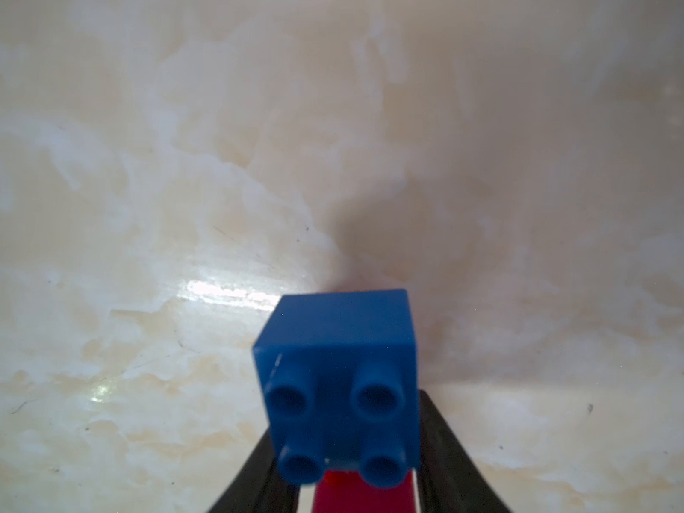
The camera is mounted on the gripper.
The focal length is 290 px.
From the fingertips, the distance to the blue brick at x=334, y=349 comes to 0.05 m.
